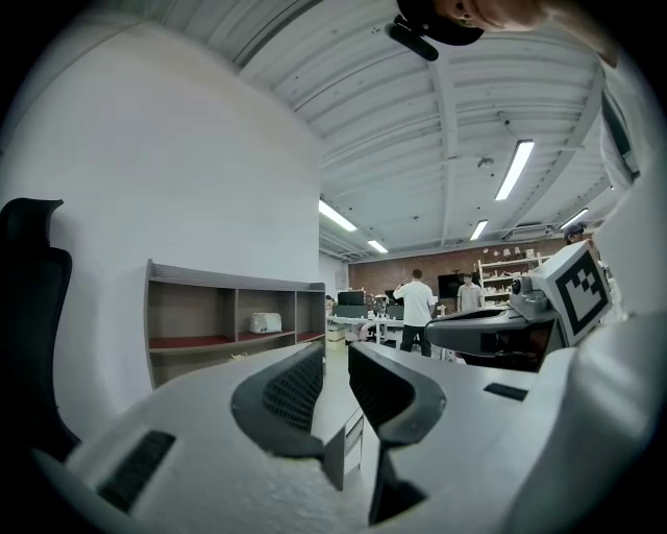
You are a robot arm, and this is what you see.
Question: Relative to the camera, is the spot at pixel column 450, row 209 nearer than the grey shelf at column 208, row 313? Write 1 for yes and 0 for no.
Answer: 0

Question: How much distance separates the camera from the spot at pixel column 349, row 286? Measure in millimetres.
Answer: 4914

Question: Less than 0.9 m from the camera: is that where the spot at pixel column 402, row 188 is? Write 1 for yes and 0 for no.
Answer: 0

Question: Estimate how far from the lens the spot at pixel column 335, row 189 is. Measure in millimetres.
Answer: 2134

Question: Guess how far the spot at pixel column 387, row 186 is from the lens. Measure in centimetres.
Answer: 203.2

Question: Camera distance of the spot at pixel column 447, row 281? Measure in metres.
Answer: 3.979

